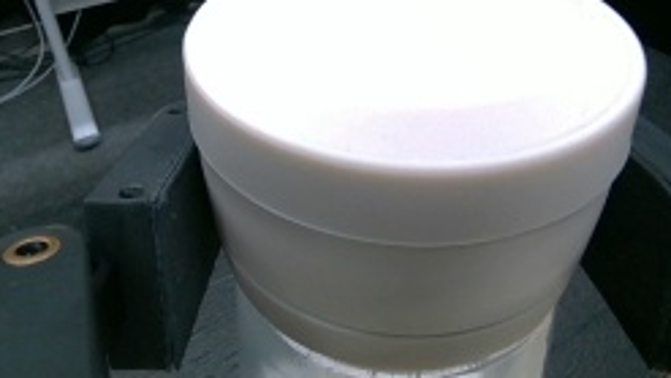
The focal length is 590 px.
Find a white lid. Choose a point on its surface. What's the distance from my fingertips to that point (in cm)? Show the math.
Where the fingertips would meet: at (389, 145), depth: about 11.4 cm
White lid: at (414, 175), depth: about 5.8 cm
Forward = object depth - fingertip depth = 5.8 - 11.4 = -5.6 cm
Right of the fingertips: about -0.2 cm
Down from the fingertips: about -0.1 cm
Straight-line distance = sqrt(forward^2 + right^2 + down^2) = sqrt((-5.6)^2 + (-0.2)^2 + (-0.1)^2) = 5.6 cm
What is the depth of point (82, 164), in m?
1.440
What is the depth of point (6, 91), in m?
1.700
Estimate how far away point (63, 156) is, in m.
1.468
